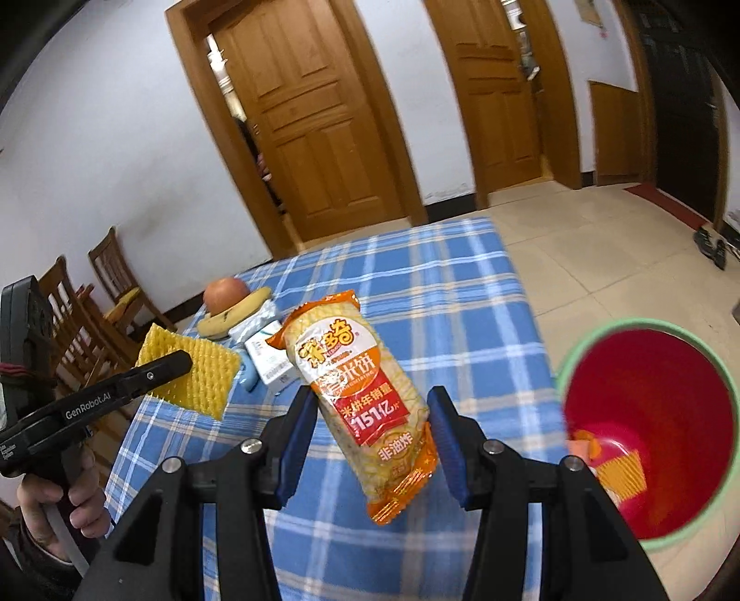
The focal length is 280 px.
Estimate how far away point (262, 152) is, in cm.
157.6
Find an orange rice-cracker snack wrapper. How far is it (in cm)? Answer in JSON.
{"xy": [366, 398], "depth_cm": 11.0}
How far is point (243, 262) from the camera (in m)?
1.67
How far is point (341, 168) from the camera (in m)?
1.65
